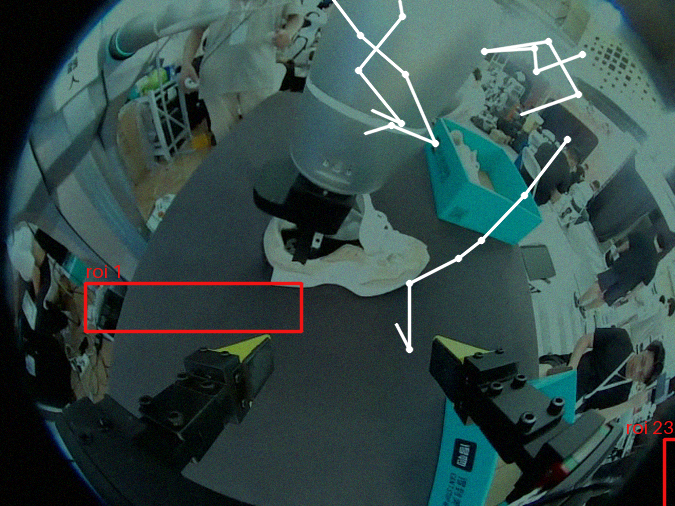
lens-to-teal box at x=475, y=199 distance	44.7 centimeters.
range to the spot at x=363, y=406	29.4 centimeters.
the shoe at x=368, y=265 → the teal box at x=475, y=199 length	31.8 centimeters.
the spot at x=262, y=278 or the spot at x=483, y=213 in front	The spot at x=262, y=278.
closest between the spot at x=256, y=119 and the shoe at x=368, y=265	The shoe at x=368, y=265.
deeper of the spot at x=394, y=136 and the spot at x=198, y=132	The spot at x=198, y=132.
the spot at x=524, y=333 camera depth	42.4 centimeters.
